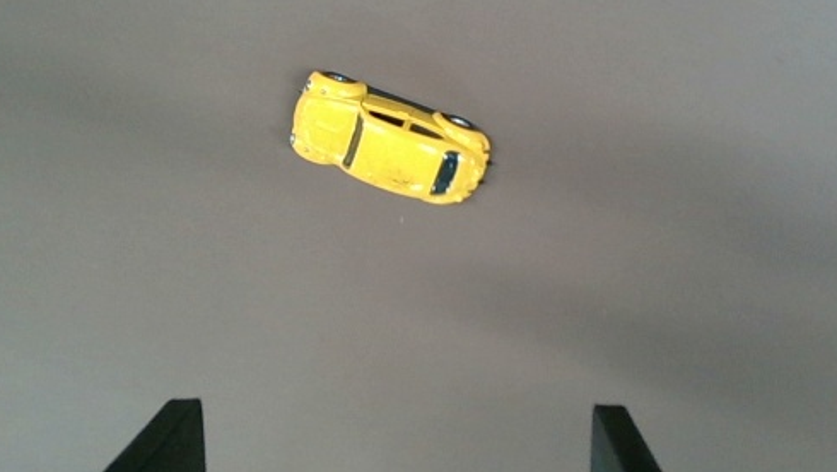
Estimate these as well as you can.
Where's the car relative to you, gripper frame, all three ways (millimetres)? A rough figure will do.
The move is 15 millimeters left, 59 millimeters up and 185 millimeters forward.
